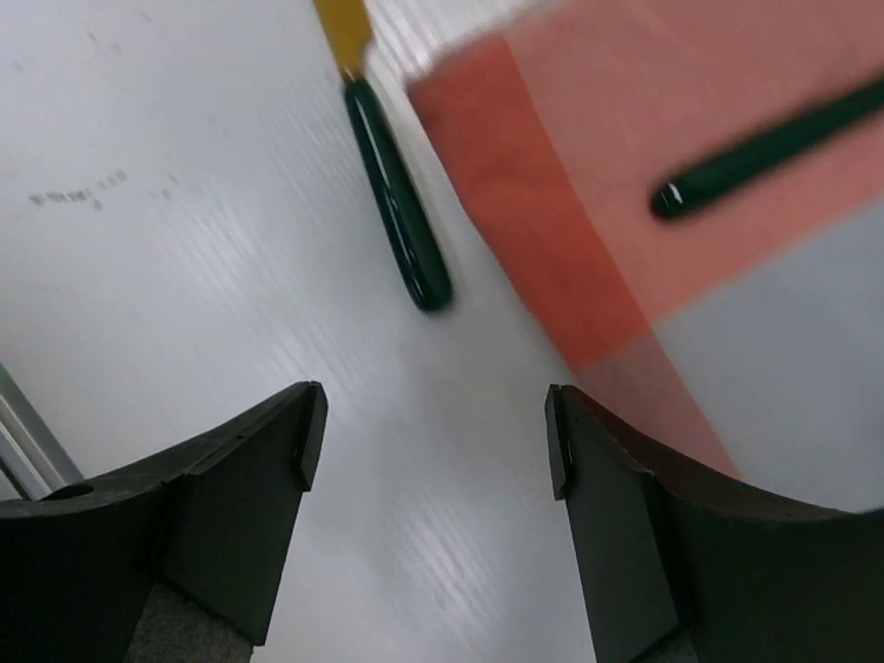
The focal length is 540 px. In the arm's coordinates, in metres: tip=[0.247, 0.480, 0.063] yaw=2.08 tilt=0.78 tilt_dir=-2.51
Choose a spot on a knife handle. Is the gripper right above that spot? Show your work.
Knife handle: at (398, 207)
Spot straight below the gripper: (452, 370)
Offset right in the picture ≈ -0.017 m
Offset up in the picture ≈ 0.055 m
Picture right, in the arm's axes = (cos(yaw), sin(yaw)) = (cos(2.08), sin(2.08)) = (-0.487, 0.873)
Picture up, in the arm's axes = (-sin(yaw), cos(yaw)) = (-0.873, -0.487)
Move = offset right × picture right + offset up × picture up = -0.017 × (-0.487, 0.873) + 0.055 × (-0.873, -0.487) = (-0.040, -0.042) m
Goal = tip + move = (0.247, 0.480) + (-0.040, -0.042) = (0.207, 0.438) m
Distance to move = √((-0.040)² + (-0.042)²) = 0.058 m
Lined up (within 0.02 m)? 0.058 ≥ 0.02, so no
